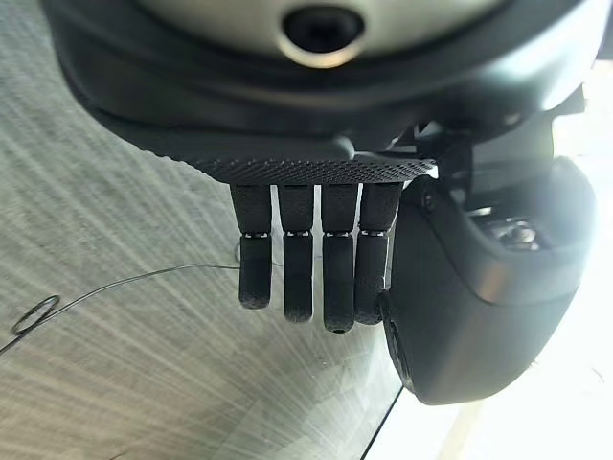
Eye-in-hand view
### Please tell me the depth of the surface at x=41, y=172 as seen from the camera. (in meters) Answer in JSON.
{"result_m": 0.491}

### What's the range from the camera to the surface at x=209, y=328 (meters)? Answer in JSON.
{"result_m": 0.915}

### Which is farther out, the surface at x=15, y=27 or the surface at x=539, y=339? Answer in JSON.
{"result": "surface at x=15, y=27"}

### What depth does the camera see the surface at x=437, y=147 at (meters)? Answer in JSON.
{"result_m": 0.060}

